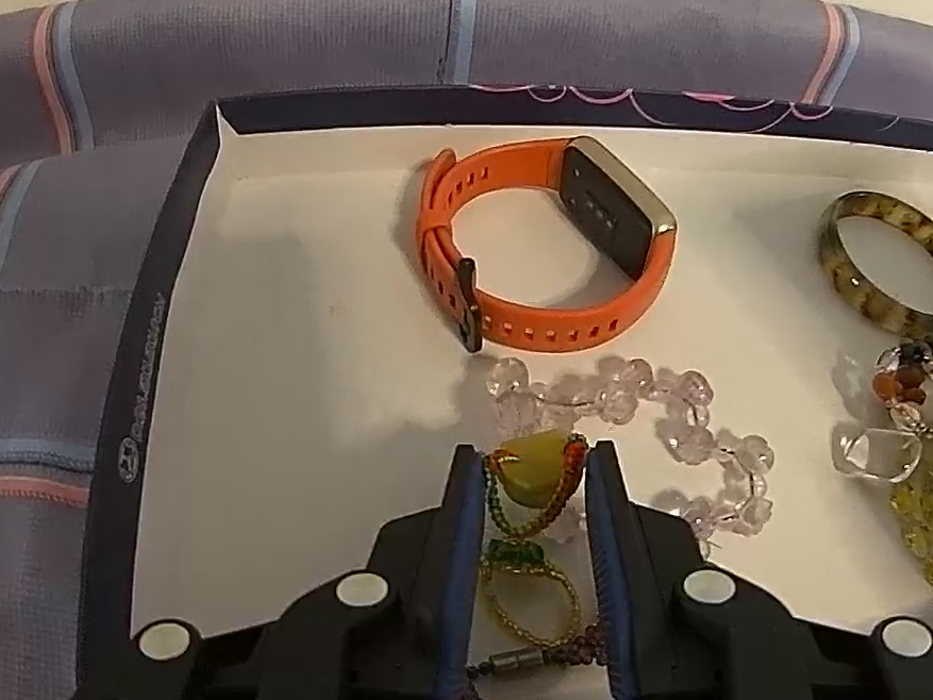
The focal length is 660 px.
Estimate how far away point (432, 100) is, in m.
0.187
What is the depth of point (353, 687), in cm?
6.5
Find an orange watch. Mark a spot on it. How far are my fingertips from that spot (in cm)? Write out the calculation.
Where the fingertips would meet: at (529, 470), depth ≈ 13.1 cm
Orange watch: at (628, 225), depth ≈ 17.2 cm
Forward = object depth - fingertip depth = 17.2 - 13.1 = 4.1 cm
Right of the fingertips ≈ 2.6 cm
Down from the fingertips ≈ -5.5 cm
Total distance = √(forward² + right² + down²) = √(4.1² + 2.6² + (-5.5)²) = 7.3 cm
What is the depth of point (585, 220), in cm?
18.7
